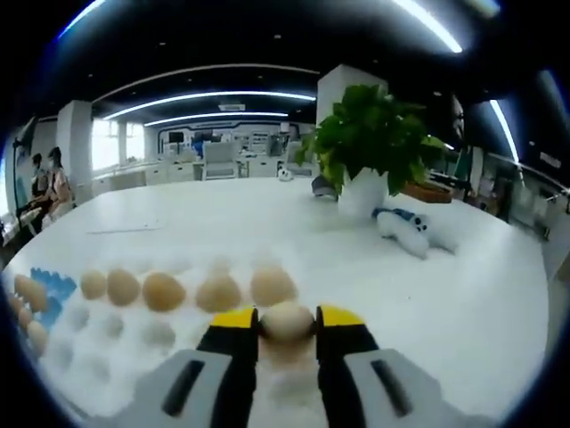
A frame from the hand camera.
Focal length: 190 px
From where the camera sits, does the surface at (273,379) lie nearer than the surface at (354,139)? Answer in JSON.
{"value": true}
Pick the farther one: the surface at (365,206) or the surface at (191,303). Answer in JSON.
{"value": "surface at (365,206)"}
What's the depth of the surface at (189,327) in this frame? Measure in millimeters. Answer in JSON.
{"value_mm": 113}
